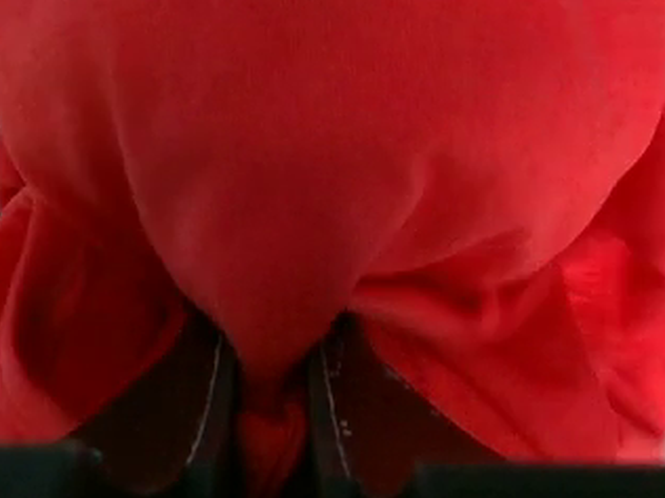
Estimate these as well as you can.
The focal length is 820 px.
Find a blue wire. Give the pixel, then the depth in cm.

I can't answer that: there isn't a blue wire in the photo.

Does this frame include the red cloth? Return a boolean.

True

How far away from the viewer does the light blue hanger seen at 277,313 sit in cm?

This photo doesn't show any light blue hanger.

